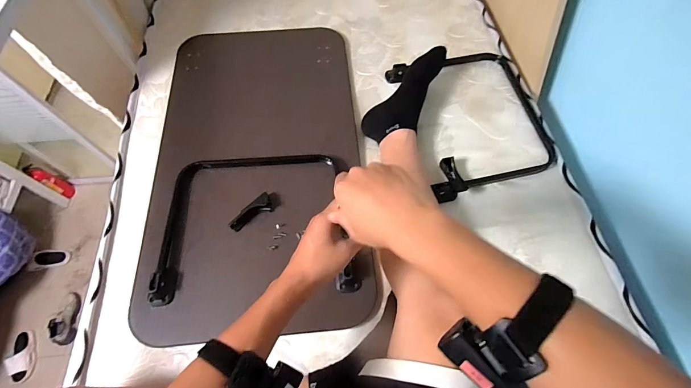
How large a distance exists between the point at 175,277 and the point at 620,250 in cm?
76.4

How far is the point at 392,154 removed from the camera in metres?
0.601

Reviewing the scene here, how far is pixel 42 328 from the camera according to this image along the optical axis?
1.939 metres

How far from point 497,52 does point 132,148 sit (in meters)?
0.813

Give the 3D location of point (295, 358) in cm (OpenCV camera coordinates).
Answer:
(-7.6, 25.2, 50.2)

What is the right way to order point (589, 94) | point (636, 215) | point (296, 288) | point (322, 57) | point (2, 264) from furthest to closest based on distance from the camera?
point (2, 264), point (322, 57), point (589, 94), point (636, 215), point (296, 288)

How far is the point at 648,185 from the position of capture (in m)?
0.531

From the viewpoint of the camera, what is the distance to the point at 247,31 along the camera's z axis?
2.746ft

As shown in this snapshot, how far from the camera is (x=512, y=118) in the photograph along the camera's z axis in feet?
2.157

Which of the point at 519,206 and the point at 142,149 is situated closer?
the point at 519,206

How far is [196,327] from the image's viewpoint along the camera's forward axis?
51.1cm

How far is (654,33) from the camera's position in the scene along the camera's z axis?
0.509 metres

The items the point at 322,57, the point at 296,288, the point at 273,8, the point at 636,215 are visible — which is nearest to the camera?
the point at 296,288

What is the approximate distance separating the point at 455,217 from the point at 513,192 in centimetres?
11.5

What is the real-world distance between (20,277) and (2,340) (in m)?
0.355

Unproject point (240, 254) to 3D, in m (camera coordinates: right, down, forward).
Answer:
(-0.180, 0.103, 0.563)

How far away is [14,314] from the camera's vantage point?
6.525ft

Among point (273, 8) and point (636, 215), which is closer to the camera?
point (636, 215)

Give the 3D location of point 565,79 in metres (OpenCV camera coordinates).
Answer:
(0.448, -0.233, 0.668)

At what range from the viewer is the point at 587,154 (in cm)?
62.8

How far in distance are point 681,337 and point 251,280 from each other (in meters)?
0.657

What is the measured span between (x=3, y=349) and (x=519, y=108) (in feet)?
9.213

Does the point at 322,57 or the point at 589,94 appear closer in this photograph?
the point at 589,94
